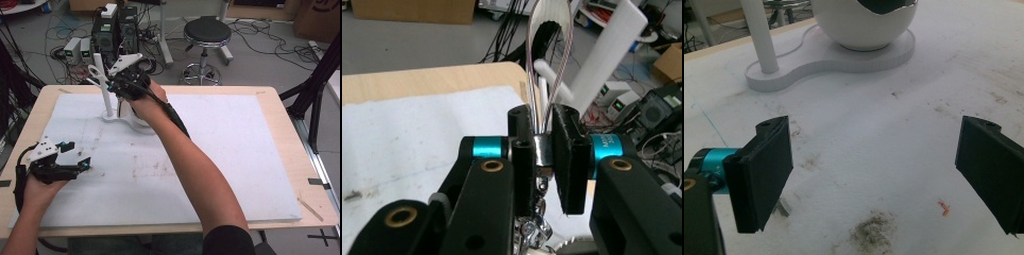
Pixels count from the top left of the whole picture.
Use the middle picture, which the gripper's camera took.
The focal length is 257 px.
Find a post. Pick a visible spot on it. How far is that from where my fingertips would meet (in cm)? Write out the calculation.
Where the fingertips would meet: at (540, 155), depth ≈ 11.2 cm
Post: at (615, 53), depth ≈ 15.6 cm
Ahead = object depth - fingertip depth = 15.6 - 11.2 = 4.4 cm
Right of the fingertips ≈ 4.9 cm
Down from the fingertips ≈ -6.0 cm
Distance = √(ahead² + right² + down²) = √(4.4² + 4.9² + (-6.0)²) = 8.9 cm
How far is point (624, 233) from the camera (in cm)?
6.1
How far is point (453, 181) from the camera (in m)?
0.081
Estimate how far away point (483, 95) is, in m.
0.450
